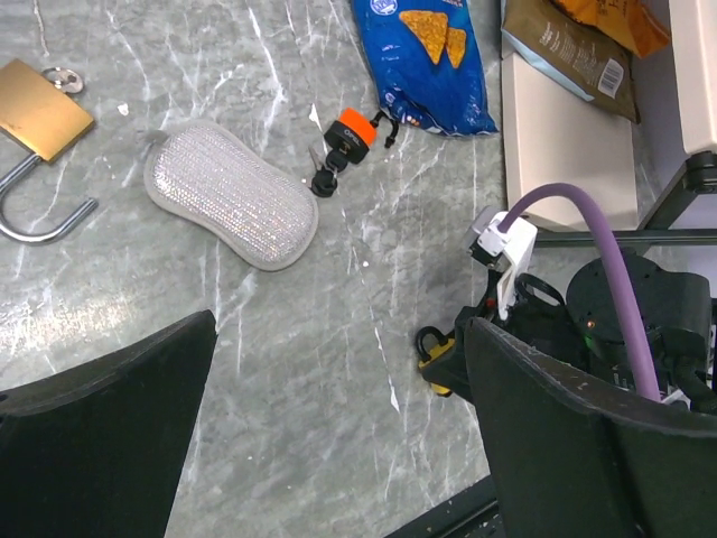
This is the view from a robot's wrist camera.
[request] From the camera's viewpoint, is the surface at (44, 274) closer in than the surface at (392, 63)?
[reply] yes
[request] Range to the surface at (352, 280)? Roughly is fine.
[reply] approx. 17 inches
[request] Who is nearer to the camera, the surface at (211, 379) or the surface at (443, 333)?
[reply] the surface at (211, 379)
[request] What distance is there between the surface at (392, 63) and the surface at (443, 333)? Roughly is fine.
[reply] approx. 12 inches
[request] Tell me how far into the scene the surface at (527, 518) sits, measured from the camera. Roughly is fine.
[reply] approx. 4 inches
